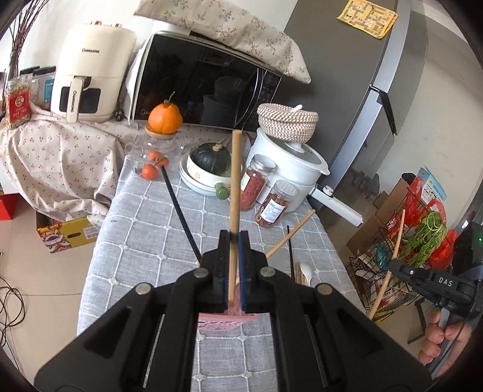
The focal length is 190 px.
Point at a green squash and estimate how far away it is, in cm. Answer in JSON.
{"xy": [212, 157], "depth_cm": 45.4}
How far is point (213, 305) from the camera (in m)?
0.07
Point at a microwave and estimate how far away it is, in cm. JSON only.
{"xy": [220, 86], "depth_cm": 48.6}
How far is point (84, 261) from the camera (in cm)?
45.2
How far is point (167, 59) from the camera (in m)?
0.35
